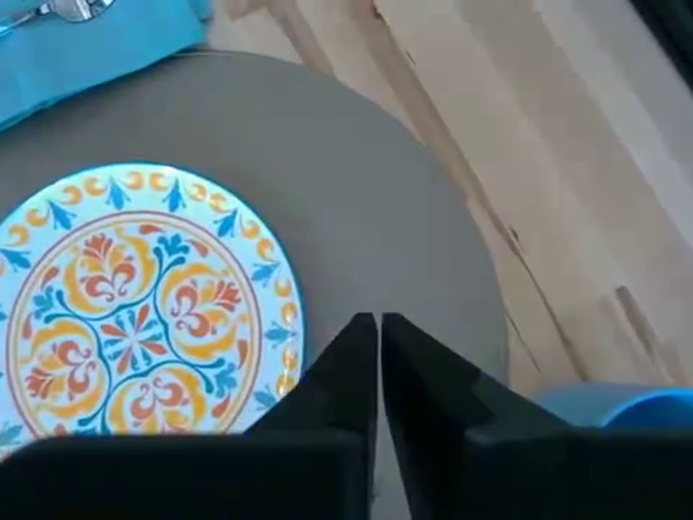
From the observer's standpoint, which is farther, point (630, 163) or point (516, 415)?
point (630, 163)

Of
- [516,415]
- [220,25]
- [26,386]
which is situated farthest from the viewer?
[220,25]

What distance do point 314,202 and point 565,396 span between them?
170 mm

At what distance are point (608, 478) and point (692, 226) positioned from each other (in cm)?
30.6

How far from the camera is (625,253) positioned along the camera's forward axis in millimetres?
274

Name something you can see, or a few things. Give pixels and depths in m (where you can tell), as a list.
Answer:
- cup (660, 412): 0.183 m
- fork (58, 7)

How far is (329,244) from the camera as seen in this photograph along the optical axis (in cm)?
27.8

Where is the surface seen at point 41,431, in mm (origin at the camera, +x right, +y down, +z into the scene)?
(-172, 96, 255)

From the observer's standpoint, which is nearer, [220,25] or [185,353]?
[185,353]

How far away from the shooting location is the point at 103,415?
10.13 inches

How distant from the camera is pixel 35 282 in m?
0.267

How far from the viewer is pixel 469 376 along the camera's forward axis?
0.238ft

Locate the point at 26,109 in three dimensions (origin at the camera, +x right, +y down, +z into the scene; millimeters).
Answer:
(-202, -95, 285)

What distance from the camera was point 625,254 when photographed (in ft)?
0.900

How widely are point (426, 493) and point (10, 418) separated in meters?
0.280

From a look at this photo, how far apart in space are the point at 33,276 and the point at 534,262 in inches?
11.62

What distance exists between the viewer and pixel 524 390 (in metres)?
0.265

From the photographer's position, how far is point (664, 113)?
0.285 m
